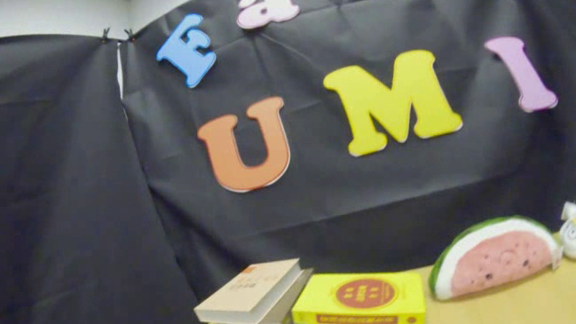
Depth reading at the flat yellow box at column 362, row 300?
(1) 497 mm
(2) 169 mm
(3) 290 mm
(4) 99 mm
1
Depth reading at the watermelon-slice toy at column 497, row 256?
(1) 293 mm
(2) 428 mm
(3) 624 mm
(4) 911 mm
2
Depth reading at the point at column 297, row 156?
(1) 1402 mm
(2) 902 mm
2
Depth reading at the point at column 350, row 265?
(1) 1599 mm
(2) 834 mm
(3) 3065 mm
2
